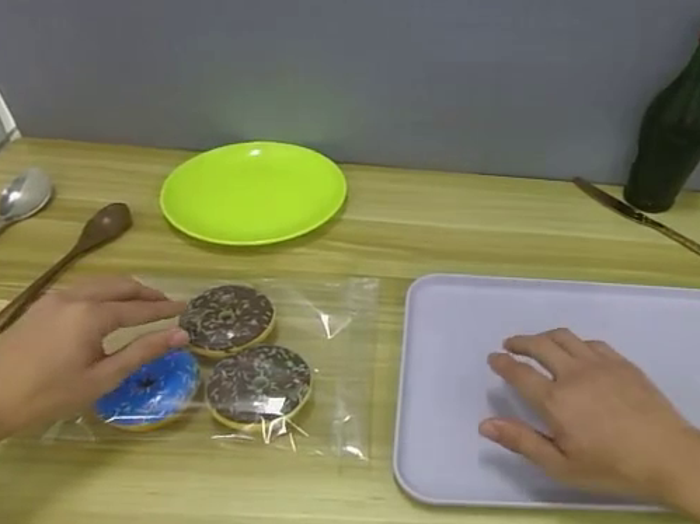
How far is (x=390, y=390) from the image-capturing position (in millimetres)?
488

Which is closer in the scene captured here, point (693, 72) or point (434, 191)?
point (693, 72)

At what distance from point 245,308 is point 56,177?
30.8 cm

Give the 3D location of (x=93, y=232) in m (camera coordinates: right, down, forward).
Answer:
(-0.223, -0.031, 0.609)

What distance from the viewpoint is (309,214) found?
2.004ft

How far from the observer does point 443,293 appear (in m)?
0.54

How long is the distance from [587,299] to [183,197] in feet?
1.25

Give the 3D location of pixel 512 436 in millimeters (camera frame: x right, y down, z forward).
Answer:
(102, 121, 396)

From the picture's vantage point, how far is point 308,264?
58.4 cm

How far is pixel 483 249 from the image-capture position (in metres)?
0.59

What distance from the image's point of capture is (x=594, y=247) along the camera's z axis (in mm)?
591

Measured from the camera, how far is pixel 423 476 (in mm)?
432

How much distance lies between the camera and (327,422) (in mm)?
463

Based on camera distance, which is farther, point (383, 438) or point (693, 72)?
point (693, 72)

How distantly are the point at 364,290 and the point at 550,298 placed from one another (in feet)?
0.53

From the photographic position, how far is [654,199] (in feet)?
2.06

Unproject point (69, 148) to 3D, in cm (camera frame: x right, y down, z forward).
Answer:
(-30.2, -14.0, 74.4)

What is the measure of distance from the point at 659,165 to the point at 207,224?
44.5 centimetres

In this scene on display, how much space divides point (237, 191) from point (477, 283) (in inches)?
9.44

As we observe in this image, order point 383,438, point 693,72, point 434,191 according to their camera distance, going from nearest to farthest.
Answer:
point 383,438
point 693,72
point 434,191

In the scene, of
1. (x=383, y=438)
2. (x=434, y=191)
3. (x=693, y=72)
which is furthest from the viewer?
(x=434, y=191)

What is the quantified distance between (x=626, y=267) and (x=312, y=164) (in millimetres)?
322

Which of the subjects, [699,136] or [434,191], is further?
[434,191]
